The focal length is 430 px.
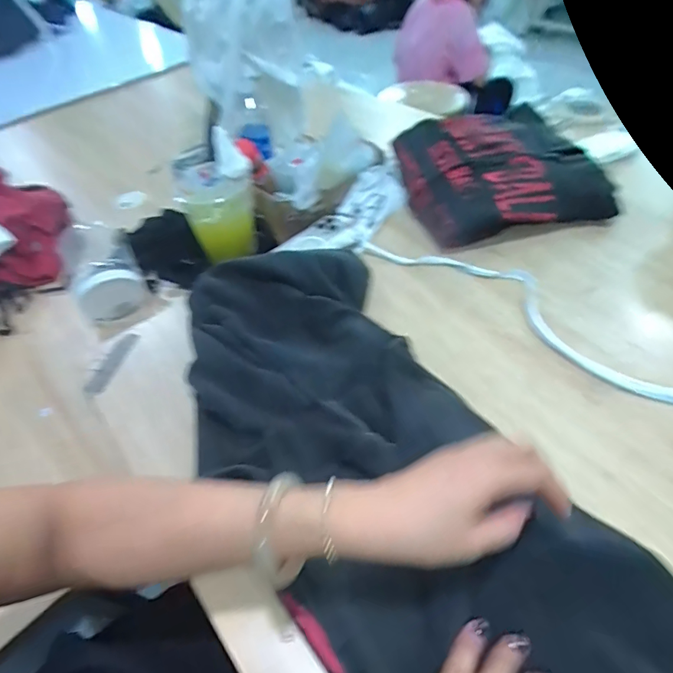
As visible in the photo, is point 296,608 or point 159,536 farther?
point 296,608

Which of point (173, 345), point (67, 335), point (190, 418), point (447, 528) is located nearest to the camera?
point (447, 528)

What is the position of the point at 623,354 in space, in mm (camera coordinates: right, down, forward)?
(367, 23, 554)

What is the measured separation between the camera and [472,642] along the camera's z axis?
0.33m

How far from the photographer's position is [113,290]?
626 millimetres

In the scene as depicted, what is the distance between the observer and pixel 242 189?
0.68 m

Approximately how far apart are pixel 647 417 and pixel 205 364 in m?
0.50

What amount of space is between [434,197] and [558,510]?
1.654 feet

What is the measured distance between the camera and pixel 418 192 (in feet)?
2.26

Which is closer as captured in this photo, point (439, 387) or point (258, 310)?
point (439, 387)

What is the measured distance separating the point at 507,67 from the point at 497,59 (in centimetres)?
8.6

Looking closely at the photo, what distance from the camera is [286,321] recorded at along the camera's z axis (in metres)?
0.54

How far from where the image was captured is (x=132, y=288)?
0.63m

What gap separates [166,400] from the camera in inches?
19.91

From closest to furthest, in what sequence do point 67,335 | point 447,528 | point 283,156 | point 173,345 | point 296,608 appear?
1. point 447,528
2. point 296,608
3. point 173,345
4. point 67,335
5. point 283,156

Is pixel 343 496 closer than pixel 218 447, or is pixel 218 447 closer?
pixel 343 496

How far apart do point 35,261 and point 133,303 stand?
0.20 meters

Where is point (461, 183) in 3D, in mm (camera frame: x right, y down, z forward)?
(188, -230, 651)

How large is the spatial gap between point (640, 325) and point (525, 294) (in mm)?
151

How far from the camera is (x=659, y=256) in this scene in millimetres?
623

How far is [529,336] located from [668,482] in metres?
0.20

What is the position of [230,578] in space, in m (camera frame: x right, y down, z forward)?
(-0.094, 0.214, 0.383)

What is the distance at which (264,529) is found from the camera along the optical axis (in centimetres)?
29.0
